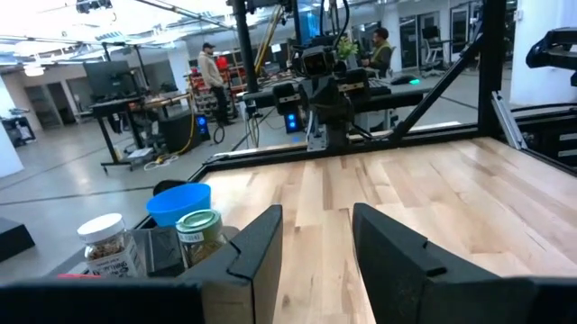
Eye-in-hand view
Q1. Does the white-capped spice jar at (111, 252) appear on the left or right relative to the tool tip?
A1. left

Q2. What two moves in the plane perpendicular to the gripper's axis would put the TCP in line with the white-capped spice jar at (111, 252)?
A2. 20.8 cm left; 14.4 cm down

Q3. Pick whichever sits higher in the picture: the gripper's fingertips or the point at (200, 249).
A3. the gripper's fingertips

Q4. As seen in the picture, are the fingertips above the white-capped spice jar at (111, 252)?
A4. yes

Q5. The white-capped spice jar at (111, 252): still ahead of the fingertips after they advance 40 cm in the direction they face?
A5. no

